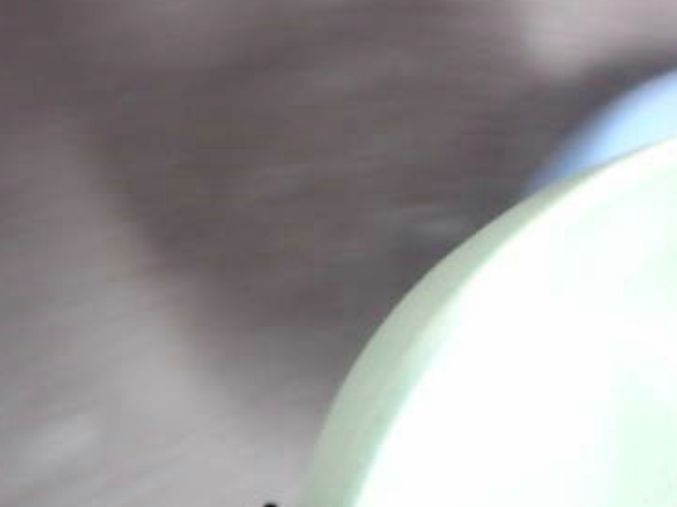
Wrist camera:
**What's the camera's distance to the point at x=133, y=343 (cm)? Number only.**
23

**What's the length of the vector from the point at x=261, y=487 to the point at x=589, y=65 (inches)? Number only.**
7

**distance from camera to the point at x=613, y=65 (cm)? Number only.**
28

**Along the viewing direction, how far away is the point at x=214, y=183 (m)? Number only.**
0.24

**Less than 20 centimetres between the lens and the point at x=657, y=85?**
No

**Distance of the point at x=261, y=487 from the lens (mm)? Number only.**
239

